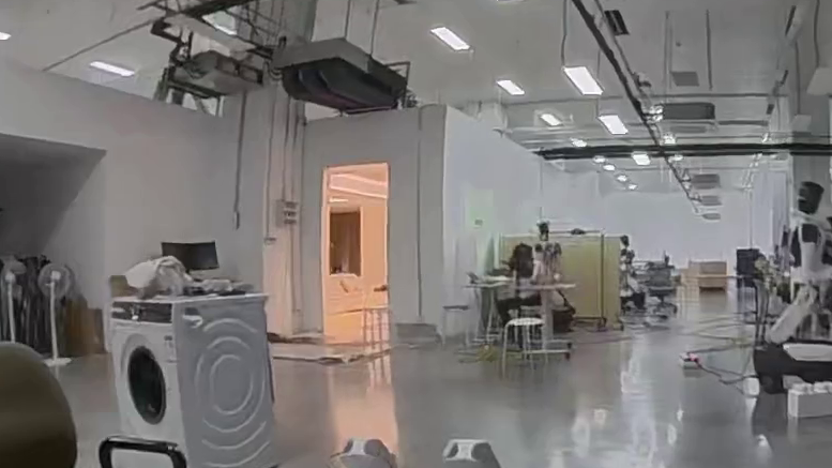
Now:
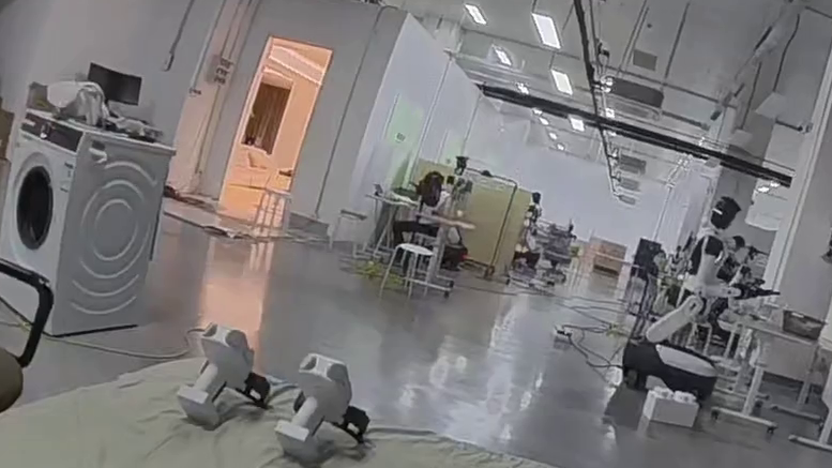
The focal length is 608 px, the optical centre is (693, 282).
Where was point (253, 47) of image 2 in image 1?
[311, 182]
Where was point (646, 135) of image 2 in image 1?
[710, 149]
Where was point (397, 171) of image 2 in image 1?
[486, 255]
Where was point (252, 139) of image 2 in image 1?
[338, 267]
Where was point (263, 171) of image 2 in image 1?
[358, 293]
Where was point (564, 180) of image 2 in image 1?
[646, 216]
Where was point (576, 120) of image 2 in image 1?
[639, 156]
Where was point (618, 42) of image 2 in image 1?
[654, 69]
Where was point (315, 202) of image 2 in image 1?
[416, 307]
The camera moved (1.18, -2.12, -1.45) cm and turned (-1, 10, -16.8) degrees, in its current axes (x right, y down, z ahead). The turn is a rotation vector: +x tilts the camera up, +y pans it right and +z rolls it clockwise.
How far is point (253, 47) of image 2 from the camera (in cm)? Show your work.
Same point in image 1: (311, 182)
Lens distortion: too large to triangulate
Depth by eye ≈ 593.3 cm
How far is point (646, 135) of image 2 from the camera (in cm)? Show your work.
Same point in image 1: (710, 149)
Lens distortion: small
With the camera's turn undone = (710, 149) rotated by (1, -10, 16.8) degrees = (645, 132)
Parallax in y = 132 - 135 = -3 px, too small to triangulate
Depth by eye ≈ 758.3 cm
